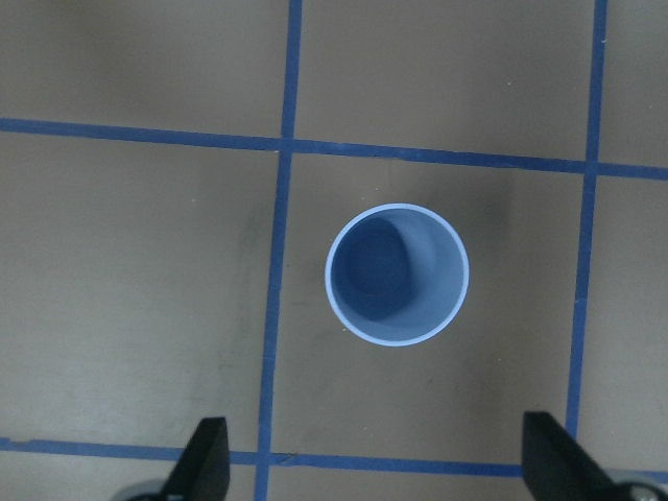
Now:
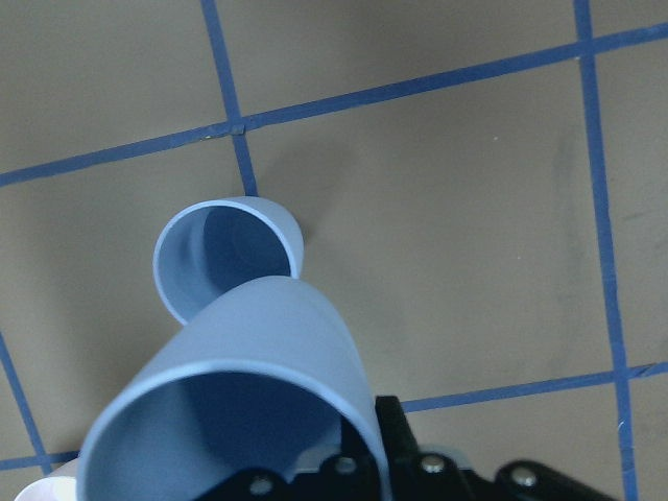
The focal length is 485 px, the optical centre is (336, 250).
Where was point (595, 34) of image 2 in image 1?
[296, 136]
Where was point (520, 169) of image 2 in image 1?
[209, 233]
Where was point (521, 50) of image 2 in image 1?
[231, 130]
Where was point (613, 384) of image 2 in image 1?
[253, 467]
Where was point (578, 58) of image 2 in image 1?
[278, 152]
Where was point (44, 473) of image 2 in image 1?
out of view
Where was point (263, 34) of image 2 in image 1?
[11, 47]
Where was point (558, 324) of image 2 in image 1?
[214, 391]
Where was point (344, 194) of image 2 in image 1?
[42, 210]
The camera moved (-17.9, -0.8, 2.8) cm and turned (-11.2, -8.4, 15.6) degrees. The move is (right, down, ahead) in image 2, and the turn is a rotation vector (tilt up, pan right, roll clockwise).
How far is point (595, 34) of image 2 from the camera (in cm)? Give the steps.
In image 1: (296, 136)
Lens distortion: small
Corrected for the turn = (296, 136) rotated by (11.2, 8.4, -15.6) degrees = (322, 38)
Shift in x = 322 - 595 = -273 px
Pixels from centre = 322 - 336 = -14 px
Depth = (focal length * move right - pixels from centre * move ahead) / shift = (485 * (-17.9) - (-14) * 2.8) / (-273) = (-8681.5 - (-39.2)) / (-273) = -8642.3 / (-273) = 31.7 cm
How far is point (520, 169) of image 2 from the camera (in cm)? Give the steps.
In image 1: (209, 233)
Lens distortion: small
Corrected for the turn = (209, 233) rotated by (11.2, 8.4, -15.6) degrees = (268, 164)
Shift in x = 268 - 520 = -252 px
Pixels from centre = 268 - 336 = -68 px
Depth = (focal length * move right - pixels from centre * move ahead) / shift = (485 * (-17.9) - (-68) * 2.8) / (-252) = (-8681.5 - (-190.4)) / (-252) = -8491.1 / (-252) = 33.7 cm
